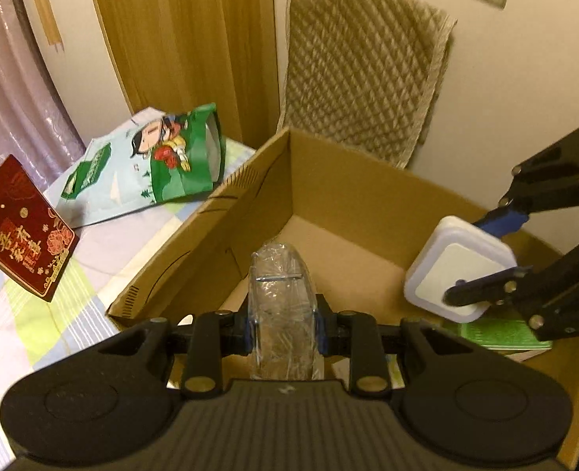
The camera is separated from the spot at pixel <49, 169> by 100.4 centimetres.
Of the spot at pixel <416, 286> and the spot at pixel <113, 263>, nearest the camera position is the spot at pixel <416, 286>.
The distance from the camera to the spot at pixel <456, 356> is 6.7 centimetres.
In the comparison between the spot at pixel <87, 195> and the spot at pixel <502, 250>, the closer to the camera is the spot at pixel <502, 250>.
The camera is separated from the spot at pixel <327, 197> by 29.1 centimetres.
